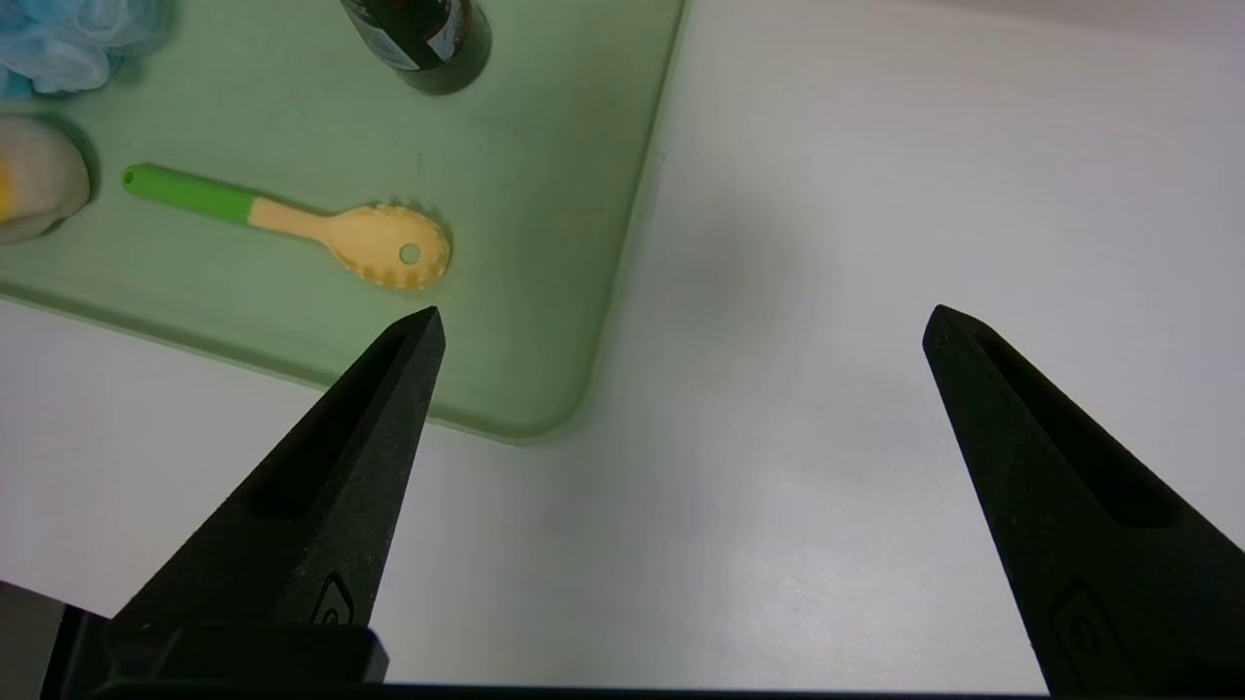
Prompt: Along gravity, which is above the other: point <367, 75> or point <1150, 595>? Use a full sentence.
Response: Of point <367, 75> and point <1150, 595>, point <1150, 595> is higher.

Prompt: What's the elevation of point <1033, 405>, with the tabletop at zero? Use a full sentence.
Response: Measured up from the tabletop, point <1033, 405> is at 18 cm.

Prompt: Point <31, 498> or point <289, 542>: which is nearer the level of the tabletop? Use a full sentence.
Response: The one that's lower is point <31, 498>.

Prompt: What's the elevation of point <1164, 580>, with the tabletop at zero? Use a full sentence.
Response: Point <1164, 580> is 21 cm above the tabletop.

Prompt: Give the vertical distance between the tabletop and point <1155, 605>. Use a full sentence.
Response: Relative to the tabletop, the height of point <1155, 605> is 21 cm.

